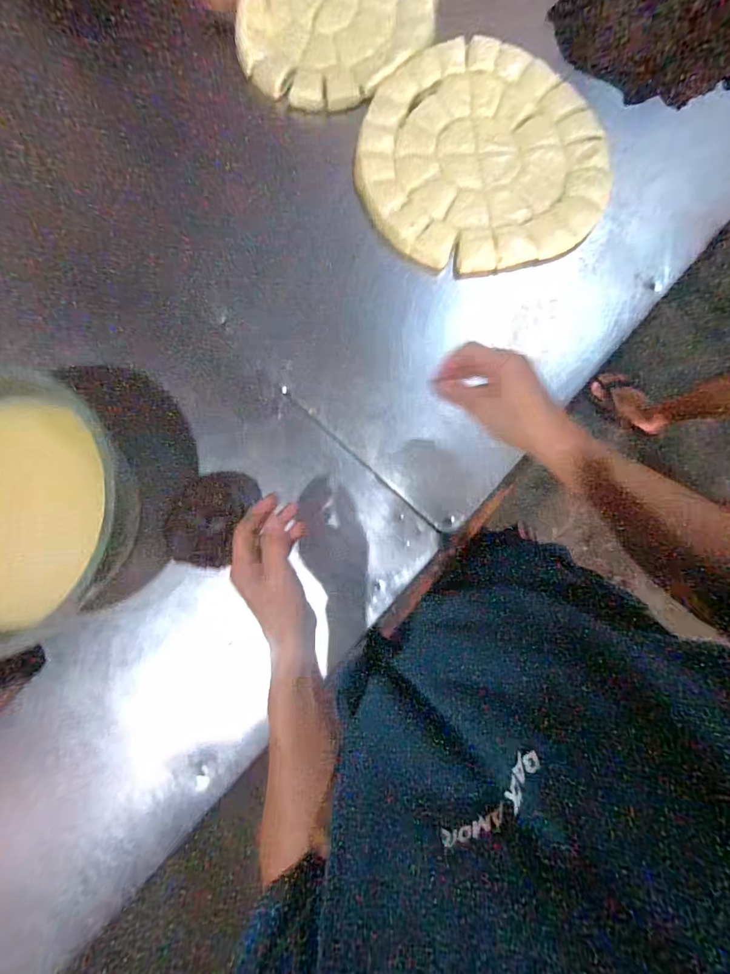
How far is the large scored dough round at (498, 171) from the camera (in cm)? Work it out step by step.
Endpoints: (353, 161), (611, 161)
Physical size ≈ 32.8 cm
Apparent size = 611 − 353 = 258 px
Focal length ≈ 450 px
Depth = focal length × physical size / apparent size = 450 × 32.8 / 258 = 57.2 cm
